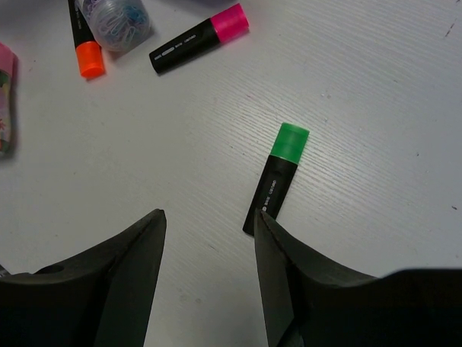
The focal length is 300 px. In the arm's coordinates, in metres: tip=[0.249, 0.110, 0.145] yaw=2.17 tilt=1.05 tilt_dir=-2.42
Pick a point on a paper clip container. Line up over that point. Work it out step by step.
Paper clip container: at (116, 20)
Spot straight below the gripper: (244, 223)
Offset right in the image ≈ -0.115 m
Offset up in the image ≈ 0.190 m
Image right, in the arm's axes = (cos(yaw), sin(yaw)) = (cos(2.17), sin(2.17)) = (-0.564, 0.826)
Image up, in the arm's axes = (-sin(yaw), cos(yaw)) = (-0.826, -0.564)
Move = offset right * image right + offset up * image up = -0.115 * (-0.564, 0.826) + 0.190 * (-0.826, -0.564) = (-0.092, -0.202) m
Target = tip + move = (0.249, 0.110) + (-0.092, -0.202) = (0.157, -0.092) m
Length of the move = sqrt((-0.092)^2 + (-0.202)^2) = 0.222 m
Lined up before moving (within 0.02 m)? 0.222 >= 0.02, so no
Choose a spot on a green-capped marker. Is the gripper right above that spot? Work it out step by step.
Green-capped marker: at (276, 179)
Spot straight below the gripper: (244, 223)
Offset right in the image ≈ 0.030 m
Offset up in the image ≈ 0.037 m
Image right, in the arm's axes = (cos(yaw), sin(yaw)) = (cos(2.17), sin(2.17)) = (-0.564, 0.826)
Image up, in the arm's axes = (-sin(yaw), cos(yaw)) = (-0.826, -0.564)
Move = offset right * image right + offset up * image up = 0.030 * (-0.564, 0.826) + 0.037 * (-0.826, -0.564) = (-0.047, 0.004) m
Target = tip + move = (0.249, 0.110) + (-0.047, 0.004) = (0.202, 0.114) m
Length of the move = sqrt((-0.047)^2 + 0.004^2) = 0.047 m
Lined up (within 0.02 m)? 0.047 >= 0.02, so no
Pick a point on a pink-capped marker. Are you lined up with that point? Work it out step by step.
Pink-capped marker: at (200, 39)
Spot straight below the gripper: (244, 223)
Offset right in the image ≈ -0.039 m
Offset up in the image ≈ 0.178 m
Image right, in the arm's axes = (cos(yaw), sin(yaw)) = (cos(2.17), sin(2.17)) = (-0.564, 0.826)
Image up, in the arm's axes = (-sin(yaw), cos(yaw)) = (-0.826, -0.564)
Move = offset right * image right + offset up * image up = -0.039 * (-0.564, 0.826) + 0.178 * (-0.826, -0.564) = (-0.125, -0.133) m
Target = tip + move = (0.249, 0.110) + (-0.125, -0.133) = (0.124, -0.023) m
Length of the move = sqrt((-0.125)^2 + (-0.133)^2) = 0.183 m
Lined up (within 0.02 m)? 0.183 >= 0.02, so no
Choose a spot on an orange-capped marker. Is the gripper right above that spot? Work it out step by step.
Orange-capped marker: at (81, 36)
Spot straight below the gripper: (244, 223)
Offset right in the image ≈ -0.175 m
Offset up in the image ≈ 0.202 m
Image right, in the arm's axes = (cos(yaw), sin(yaw)) = (cos(2.17), sin(2.17)) = (-0.564, 0.826)
Image up, in the arm's axes = (-sin(yaw), cos(yaw)) = (-0.826, -0.564)
Move = offset right * image right + offset up * image up = -0.175 * (-0.564, 0.826) + 0.202 * (-0.826, -0.564) = (-0.068, -0.258) m
Target = tip + move = (0.249, 0.110) + (-0.068, -0.258) = (0.181, -0.148) m
Length of the move = sqrt((-0.068)^2 + (-0.258)^2) = 0.267 m
Lined up (within 0.02 m)? 0.267 >= 0.02, so no
